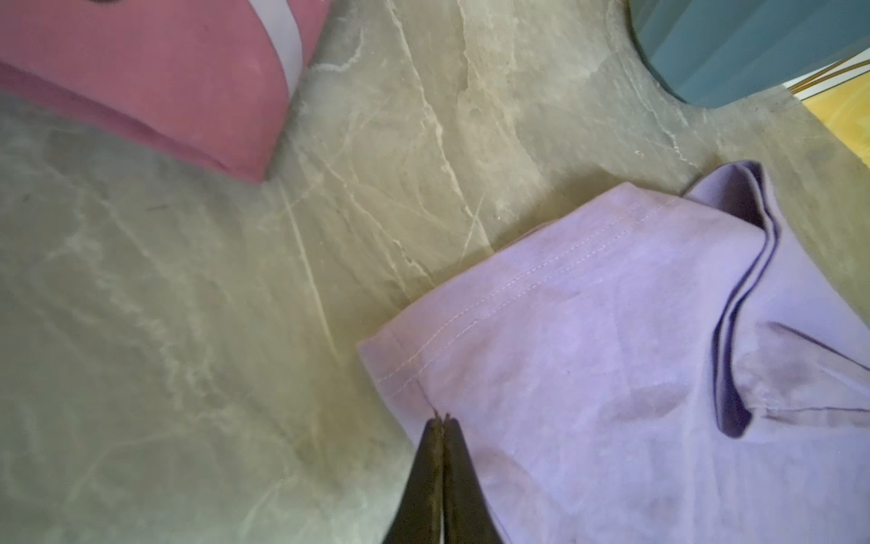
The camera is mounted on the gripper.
**How far forward along the gripper's axis does the blue-grey ribbed pot seen at column 753, row 47 sit relative to the gripper's fingertips, in metres?**
I'd say 0.128 m.

**Shift needed to aim at the blue-grey ribbed pot seen at column 753, row 47, excluding any forward motion, in metres?**
0.166 m to the right and 0.111 m up, then it's aligned.

